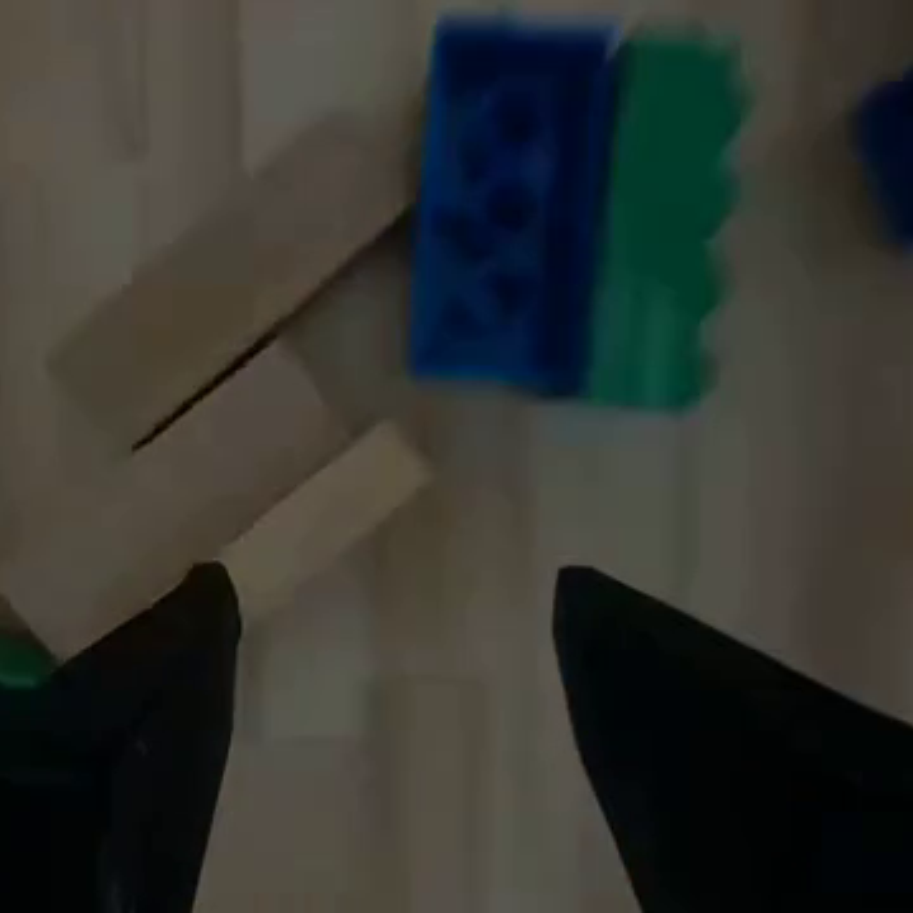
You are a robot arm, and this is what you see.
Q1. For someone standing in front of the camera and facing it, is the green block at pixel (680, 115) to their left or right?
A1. Left

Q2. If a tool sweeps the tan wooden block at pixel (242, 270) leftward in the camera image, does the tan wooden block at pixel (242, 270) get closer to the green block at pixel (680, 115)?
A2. No

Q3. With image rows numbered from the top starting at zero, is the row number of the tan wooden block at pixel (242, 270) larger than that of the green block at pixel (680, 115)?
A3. Yes

